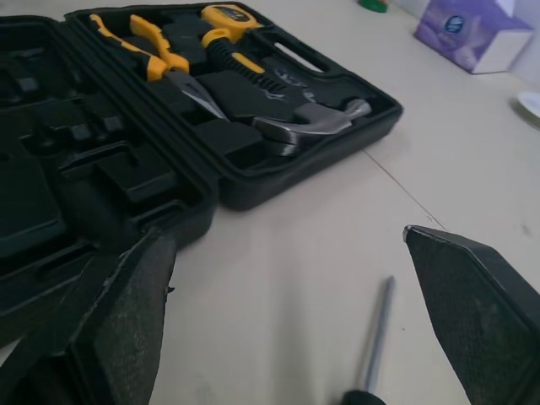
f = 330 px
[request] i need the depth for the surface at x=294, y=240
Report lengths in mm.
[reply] I'd estimate 197 mm.
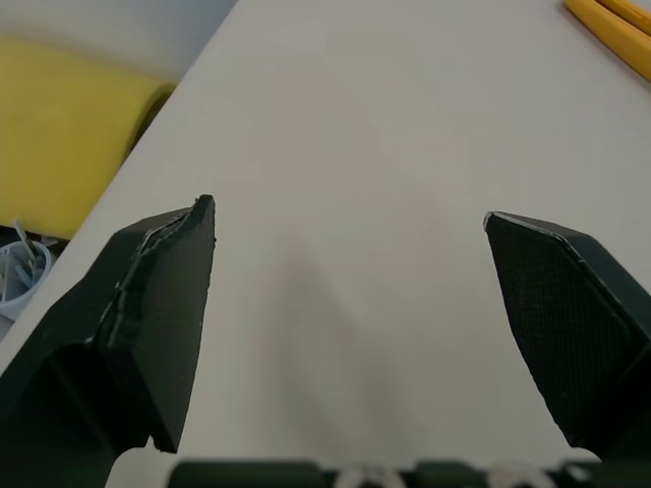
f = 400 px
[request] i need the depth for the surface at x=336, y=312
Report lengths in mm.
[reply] I'd estimate 144 mm.
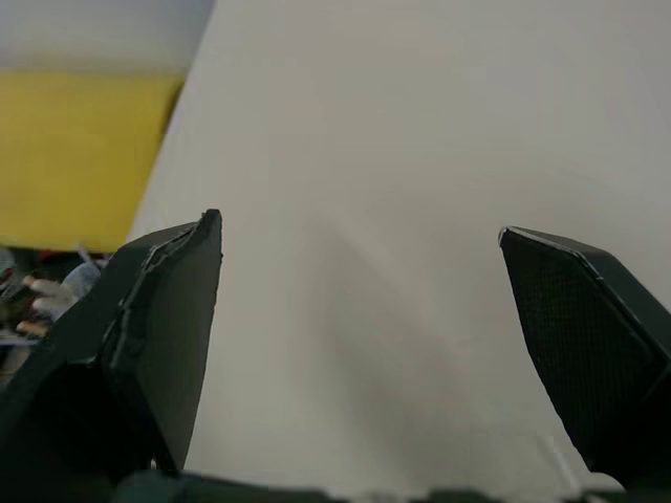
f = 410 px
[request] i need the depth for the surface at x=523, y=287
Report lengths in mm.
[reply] I'd estimate 90 mm.
